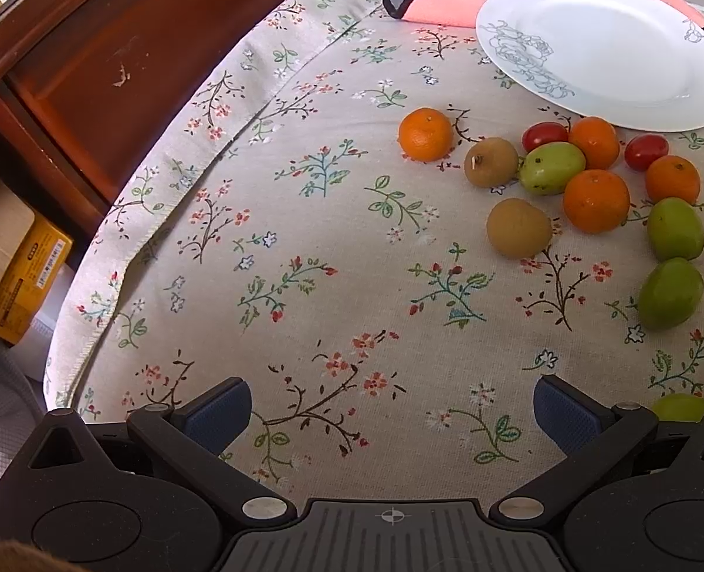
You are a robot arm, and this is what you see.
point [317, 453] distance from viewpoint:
17.9cm
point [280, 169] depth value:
27.0cm
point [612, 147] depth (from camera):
19.5cm
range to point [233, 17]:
31.0cm
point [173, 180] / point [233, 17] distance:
16.1cm
